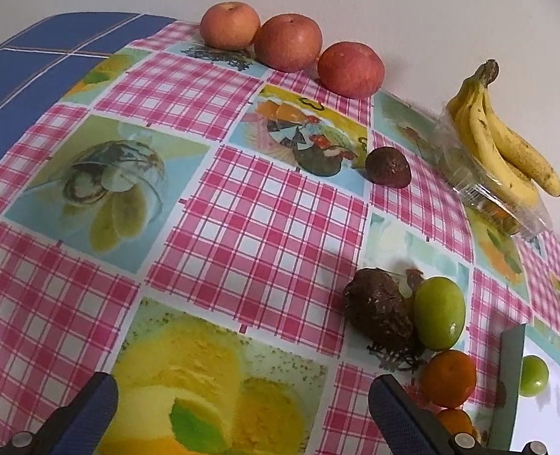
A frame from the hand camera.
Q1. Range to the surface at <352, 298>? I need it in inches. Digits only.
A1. 6.5

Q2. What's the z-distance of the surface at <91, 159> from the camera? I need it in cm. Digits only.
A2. 18.5

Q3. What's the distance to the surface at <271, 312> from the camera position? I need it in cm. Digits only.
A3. 16.7

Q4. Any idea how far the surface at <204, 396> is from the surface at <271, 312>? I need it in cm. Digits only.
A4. 6.0

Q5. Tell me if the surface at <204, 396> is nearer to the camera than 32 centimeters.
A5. yes

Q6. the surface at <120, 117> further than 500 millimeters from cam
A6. no

